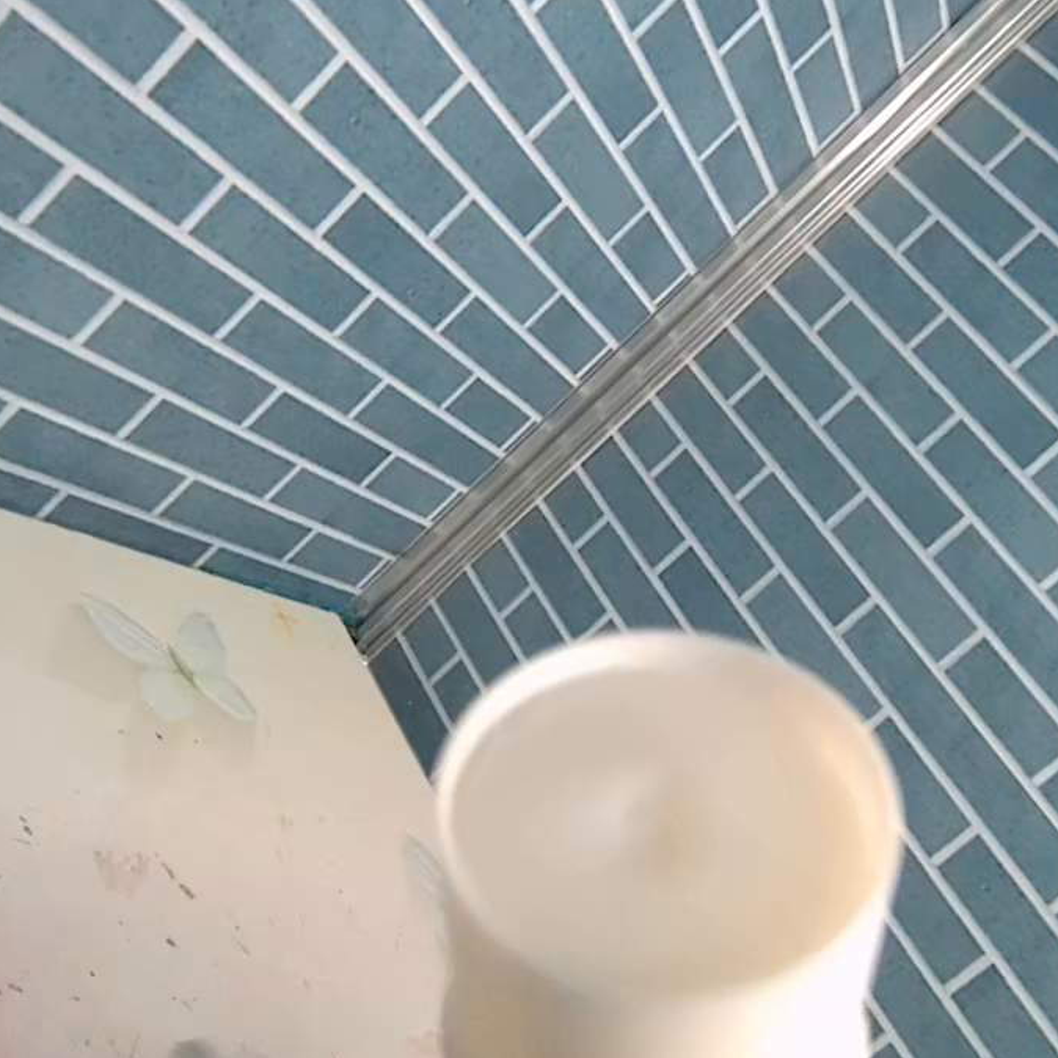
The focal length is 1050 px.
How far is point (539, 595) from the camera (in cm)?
85.0
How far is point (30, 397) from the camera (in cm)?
56.7
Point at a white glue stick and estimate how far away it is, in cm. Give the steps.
Pixel: (664, 784)
Endpoints: (445, 1030), (865, 1030)
Apparent size = 865 − 445 = 420 px
True size ≈ 2.3 cm
Depth = focal length × true size ÷ apparent size = 1050 × 2.3 ÷ 420 = 5.8 cm
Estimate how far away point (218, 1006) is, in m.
0.471
